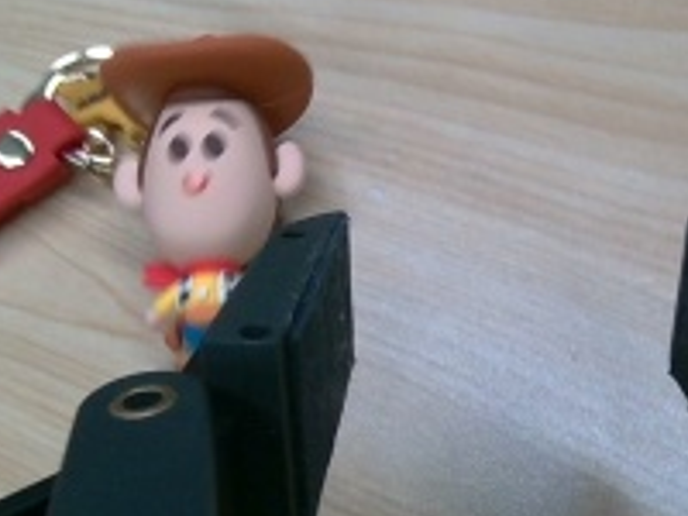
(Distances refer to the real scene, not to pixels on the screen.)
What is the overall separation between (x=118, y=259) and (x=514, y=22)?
110mm

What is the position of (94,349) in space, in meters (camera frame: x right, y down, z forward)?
(-0.046, 0.017, 0.148)

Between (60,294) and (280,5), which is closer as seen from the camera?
(60,294)

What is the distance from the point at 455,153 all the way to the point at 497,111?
16mm

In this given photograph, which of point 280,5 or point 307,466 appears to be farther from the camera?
point 280,5

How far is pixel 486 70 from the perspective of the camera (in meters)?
0.178

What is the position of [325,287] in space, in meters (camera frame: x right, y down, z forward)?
(-0.002, 0.003, 0.090)

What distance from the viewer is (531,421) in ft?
0.417

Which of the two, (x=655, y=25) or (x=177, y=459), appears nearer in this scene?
(x=177, y=459)

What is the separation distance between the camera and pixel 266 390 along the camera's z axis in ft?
0.244

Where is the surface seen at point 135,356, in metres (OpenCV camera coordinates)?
(-0.038, 0.018, 0.146)

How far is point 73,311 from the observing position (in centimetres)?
15.4

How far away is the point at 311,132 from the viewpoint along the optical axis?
173mm

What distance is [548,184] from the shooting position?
0.512 ft

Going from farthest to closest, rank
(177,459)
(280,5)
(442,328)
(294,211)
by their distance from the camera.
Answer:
(280,5) → (294,211) → (442,328) → (177,459)

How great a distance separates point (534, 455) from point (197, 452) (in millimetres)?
76

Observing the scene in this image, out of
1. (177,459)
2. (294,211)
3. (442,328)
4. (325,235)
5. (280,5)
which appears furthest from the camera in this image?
(280,5)

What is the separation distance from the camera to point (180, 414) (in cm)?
7.0

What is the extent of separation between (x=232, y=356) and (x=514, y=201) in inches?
3.75

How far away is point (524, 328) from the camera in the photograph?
0.137 metres

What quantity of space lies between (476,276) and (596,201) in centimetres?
3.2

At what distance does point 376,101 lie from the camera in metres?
0.176

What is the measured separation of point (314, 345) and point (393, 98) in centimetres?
10.5
